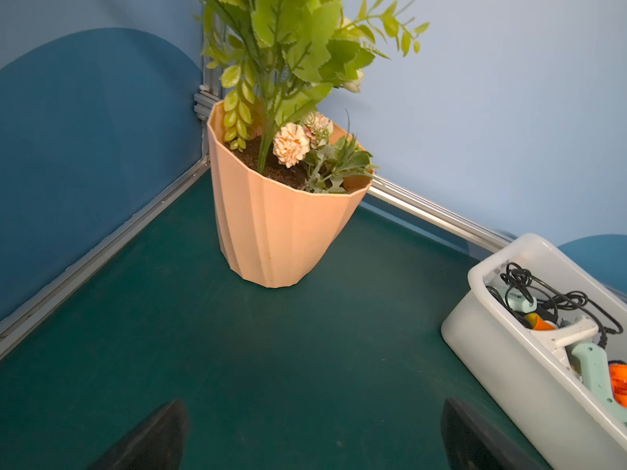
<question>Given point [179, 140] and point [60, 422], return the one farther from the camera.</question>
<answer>Point [179, 140]</answer>
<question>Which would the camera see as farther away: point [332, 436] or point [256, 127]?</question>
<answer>Point [256, 127]</answer>
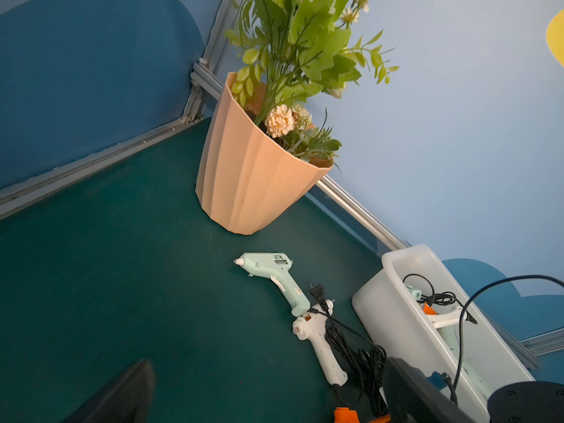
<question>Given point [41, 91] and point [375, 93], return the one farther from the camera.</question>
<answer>Point [375, 93]</answer>
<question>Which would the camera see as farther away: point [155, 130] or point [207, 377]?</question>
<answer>Point [155, 130]</answer>
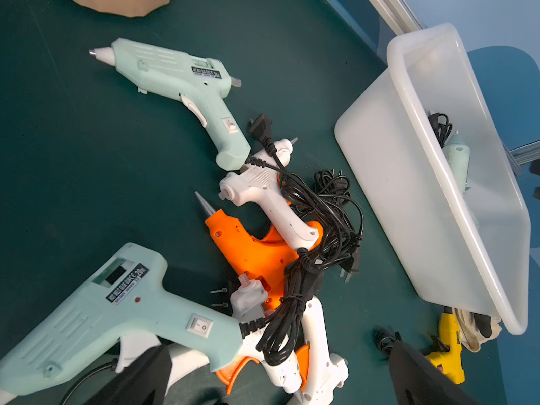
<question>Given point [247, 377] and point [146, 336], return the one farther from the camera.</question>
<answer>Point [247, 377]</answer>
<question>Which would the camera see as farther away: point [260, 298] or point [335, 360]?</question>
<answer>Point [335, 360]</answer>
